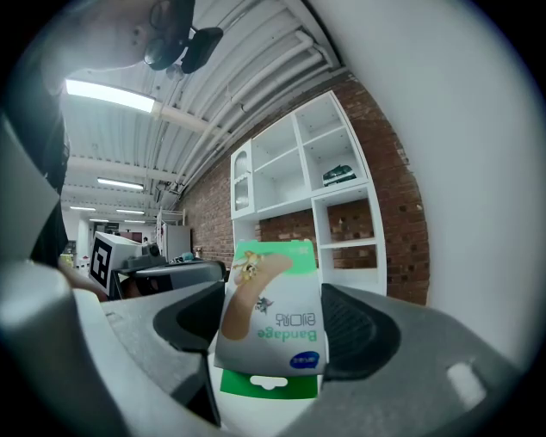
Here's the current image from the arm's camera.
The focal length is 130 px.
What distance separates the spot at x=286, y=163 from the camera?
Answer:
The spot at x=286, y=163 sits 0.945 metres from the camera.
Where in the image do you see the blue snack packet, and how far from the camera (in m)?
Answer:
I can't see the blue snack packet here.
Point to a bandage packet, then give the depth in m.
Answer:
x=272, y=329, 0.065 metres
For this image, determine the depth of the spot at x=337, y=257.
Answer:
Judging by eye, the spot at x=337, y=257 is 0.875 metres from the camera.
